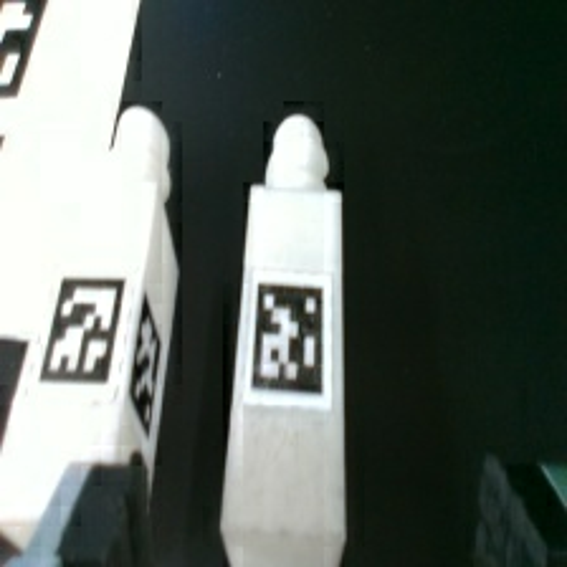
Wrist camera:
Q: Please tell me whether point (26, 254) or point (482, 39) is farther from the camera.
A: Point (482, 39)
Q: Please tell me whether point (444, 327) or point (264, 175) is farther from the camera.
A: Point (264, 175)
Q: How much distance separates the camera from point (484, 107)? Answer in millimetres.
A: Roughly 186 millimeters
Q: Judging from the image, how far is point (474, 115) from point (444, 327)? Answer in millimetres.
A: Roughly 70 millimeters
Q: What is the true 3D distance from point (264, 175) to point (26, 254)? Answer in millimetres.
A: Roughly 95 millimeters
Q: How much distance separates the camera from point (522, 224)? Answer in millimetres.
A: Roughly 164 millimeters
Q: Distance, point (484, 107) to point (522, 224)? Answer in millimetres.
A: Roughly 39 millimeters
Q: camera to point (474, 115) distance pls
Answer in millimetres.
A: Roughly 185 millimeters
